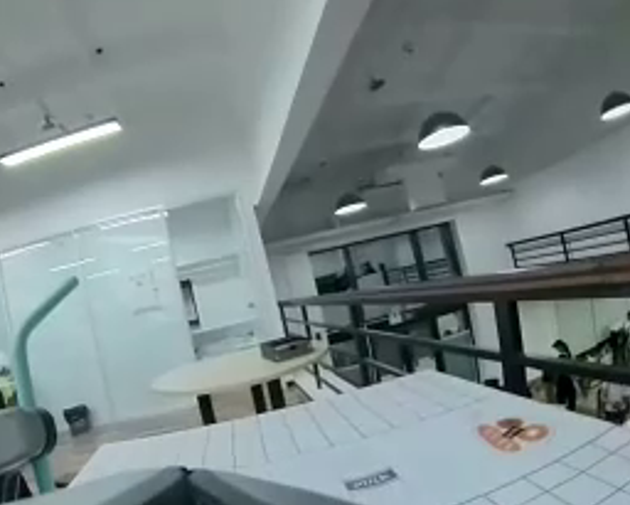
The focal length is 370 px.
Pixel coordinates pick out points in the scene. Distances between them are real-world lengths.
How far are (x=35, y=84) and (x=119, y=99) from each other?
952 millimetres

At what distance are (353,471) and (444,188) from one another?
20.646ft

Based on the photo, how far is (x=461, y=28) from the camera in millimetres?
3768

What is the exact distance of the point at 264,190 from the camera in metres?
3.716

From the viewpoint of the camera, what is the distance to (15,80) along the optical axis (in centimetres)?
263.8

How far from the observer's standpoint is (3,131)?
3162 millimetres

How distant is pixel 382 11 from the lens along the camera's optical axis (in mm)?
3219

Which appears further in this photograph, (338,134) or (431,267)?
(431,267)

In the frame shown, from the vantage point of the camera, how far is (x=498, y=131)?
21.194ft

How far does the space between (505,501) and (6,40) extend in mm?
3933

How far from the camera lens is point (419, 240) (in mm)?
6467

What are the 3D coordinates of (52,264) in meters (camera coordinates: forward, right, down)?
(3.509, -2.948, 0.092)

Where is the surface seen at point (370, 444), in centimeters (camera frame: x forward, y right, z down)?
(67.9, 12.1, 36.0)

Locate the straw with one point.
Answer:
[23, 368]

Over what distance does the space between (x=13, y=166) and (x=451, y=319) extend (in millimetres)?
7642

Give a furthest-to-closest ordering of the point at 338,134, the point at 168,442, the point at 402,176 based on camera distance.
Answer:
the point at 402,176 > the point at 338,134 > the point at 168,442

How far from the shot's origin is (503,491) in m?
0.452

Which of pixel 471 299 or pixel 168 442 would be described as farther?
pixel 471 299
